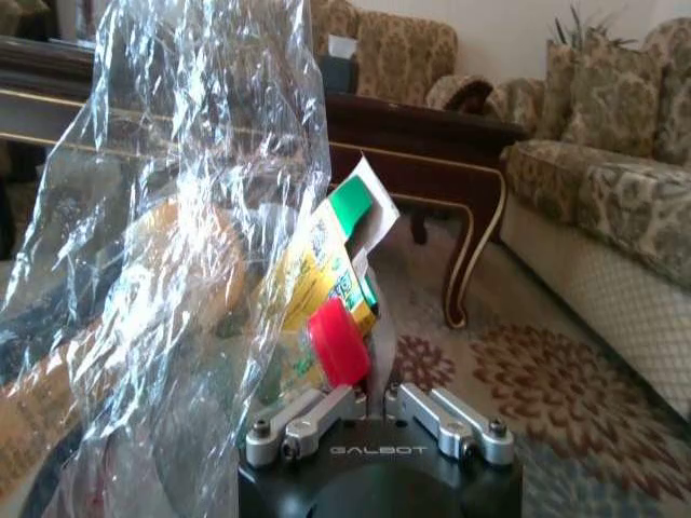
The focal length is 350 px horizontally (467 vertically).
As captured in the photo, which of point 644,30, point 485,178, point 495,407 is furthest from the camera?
point 644,30

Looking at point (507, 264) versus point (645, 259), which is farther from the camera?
point (507, 264)

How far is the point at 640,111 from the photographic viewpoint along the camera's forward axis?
1.621 metres

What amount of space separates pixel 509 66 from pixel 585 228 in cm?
204.1

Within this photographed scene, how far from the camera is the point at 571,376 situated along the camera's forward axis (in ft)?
3.460

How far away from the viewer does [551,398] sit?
3.127 feet

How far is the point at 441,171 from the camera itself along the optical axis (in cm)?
105.4

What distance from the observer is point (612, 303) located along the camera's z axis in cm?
111.9

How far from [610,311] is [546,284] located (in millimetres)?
381

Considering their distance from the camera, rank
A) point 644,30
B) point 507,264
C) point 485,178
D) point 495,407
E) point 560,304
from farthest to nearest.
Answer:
point 644,30, point 507,264, point 560,304, point 485,178, point 495,407

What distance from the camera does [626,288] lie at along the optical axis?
1070 millimetres

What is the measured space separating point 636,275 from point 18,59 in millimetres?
1842

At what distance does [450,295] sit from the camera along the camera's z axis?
1166 millimetres

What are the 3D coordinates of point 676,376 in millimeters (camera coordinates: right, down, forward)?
(850, 217, 908)

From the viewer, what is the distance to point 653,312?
977 millimetres

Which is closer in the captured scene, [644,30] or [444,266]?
[444,266]

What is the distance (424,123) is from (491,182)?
249 millimetres

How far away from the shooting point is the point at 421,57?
2634 millimetres

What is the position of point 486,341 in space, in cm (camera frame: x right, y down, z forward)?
(45.0, 18.8, 114.9)

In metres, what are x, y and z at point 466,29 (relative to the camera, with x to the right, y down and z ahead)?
(0.949, -1.419, 2.816)

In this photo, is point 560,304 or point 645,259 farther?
point 560,304

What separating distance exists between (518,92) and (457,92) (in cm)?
35.0

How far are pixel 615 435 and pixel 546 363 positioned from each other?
23.9cm
